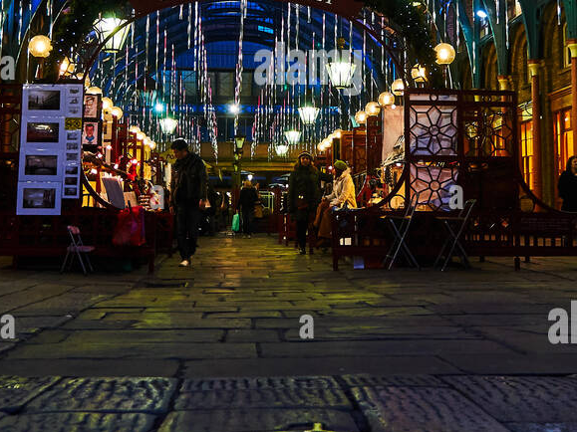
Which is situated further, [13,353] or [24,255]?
[24,255]

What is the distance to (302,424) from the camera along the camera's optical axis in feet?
7.48

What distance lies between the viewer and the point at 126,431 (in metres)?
2.18

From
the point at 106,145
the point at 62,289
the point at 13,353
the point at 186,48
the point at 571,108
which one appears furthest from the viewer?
the point at 186,48

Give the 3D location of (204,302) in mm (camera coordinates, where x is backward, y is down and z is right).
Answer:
(-6083, 587, -580)

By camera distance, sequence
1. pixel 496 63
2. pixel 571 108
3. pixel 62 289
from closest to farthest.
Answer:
pixel 62 289, pixel 571 108, pixel 496 63

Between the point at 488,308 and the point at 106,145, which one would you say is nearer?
the point at 488,308

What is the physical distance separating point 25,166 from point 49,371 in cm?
641

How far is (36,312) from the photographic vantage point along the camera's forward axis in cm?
534

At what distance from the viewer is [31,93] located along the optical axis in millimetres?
9184

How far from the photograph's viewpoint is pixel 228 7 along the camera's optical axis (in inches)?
1651

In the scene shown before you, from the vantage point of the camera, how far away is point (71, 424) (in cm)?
225

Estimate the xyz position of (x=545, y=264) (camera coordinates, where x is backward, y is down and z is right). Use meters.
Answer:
(-10.33, 0.57, 3.08)

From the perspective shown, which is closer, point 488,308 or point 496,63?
point 488,308

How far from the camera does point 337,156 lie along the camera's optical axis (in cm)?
2120

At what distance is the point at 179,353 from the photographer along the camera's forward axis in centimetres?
363

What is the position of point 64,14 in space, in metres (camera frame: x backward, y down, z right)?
(-11.62, -2.78, -3.09)

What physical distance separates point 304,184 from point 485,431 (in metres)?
12.4

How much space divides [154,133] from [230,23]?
9065 mm

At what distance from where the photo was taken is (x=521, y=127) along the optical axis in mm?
23592

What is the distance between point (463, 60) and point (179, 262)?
18.4 meters

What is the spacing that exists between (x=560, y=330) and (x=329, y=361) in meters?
1.46

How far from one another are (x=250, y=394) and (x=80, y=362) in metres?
0.96
